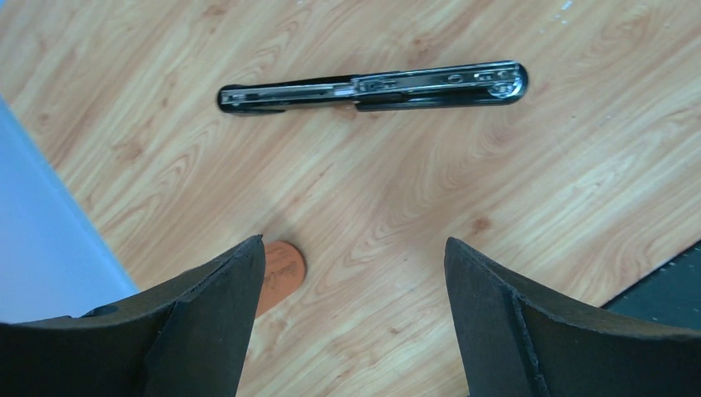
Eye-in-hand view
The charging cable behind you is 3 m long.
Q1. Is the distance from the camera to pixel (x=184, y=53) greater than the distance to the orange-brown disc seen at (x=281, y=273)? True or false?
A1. True.

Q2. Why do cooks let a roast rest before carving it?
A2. So it keeps its juices

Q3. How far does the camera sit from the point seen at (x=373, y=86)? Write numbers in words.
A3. Thirty-one centimetres.

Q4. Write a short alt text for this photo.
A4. A glossy black, elongated object lies on a wood-grain surface beyond two dark gripper fingers.

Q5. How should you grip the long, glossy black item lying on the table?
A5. Gently, across its narrow width

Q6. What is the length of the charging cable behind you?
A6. 3 m

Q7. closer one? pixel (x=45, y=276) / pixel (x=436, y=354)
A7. Pixel (x=436, y=354).

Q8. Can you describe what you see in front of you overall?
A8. I'm looking at a light wood-grain surface with a long, shiny black object lying on it. A rounded orange-brown item is partly hidden by my left finger, and something pale blue takes up the left side. There is also a dark object at the lower right edge.

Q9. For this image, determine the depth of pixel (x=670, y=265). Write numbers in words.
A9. Twenty-nine centimetres.

